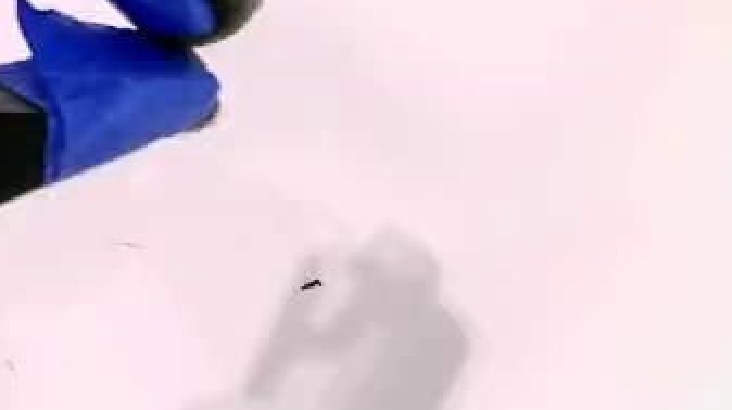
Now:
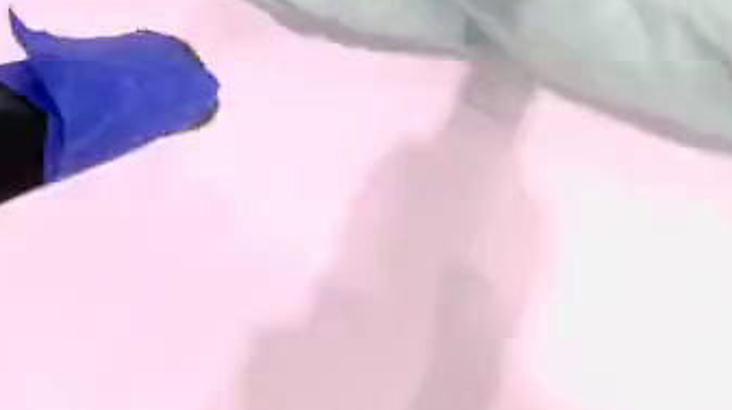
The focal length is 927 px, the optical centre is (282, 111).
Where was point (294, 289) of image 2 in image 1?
[478, 141]
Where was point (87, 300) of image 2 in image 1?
[240, 95]
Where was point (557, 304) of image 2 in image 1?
out of view
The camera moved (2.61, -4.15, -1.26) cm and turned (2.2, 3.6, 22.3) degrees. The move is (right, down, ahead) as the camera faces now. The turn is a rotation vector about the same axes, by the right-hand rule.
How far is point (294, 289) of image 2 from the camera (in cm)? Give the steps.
Match in image 1: (478, 141)
Lens distortion: too large to triangulate
Depth by eye ~ 20.0 cm
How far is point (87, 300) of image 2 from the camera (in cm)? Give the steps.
Match in image 1: (240, 95)
Lens distortion: too large to triangulate
Depth by eye ~ 23.5 cm
